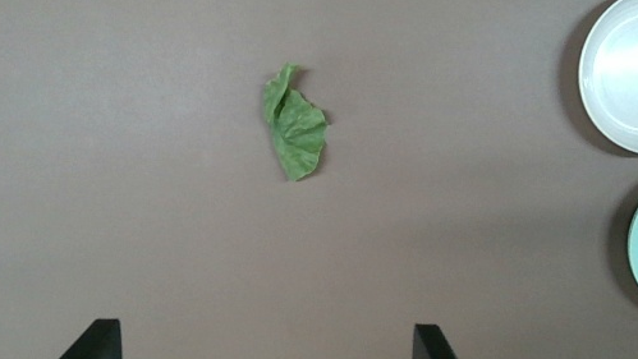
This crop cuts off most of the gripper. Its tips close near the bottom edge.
To be in line with the leaf at (297, 123), the fingertips should slide 0.7 centimeters right.
The approach-axis offset between the TCP and the leaf at (297, 123) is 44.4 centimeters.
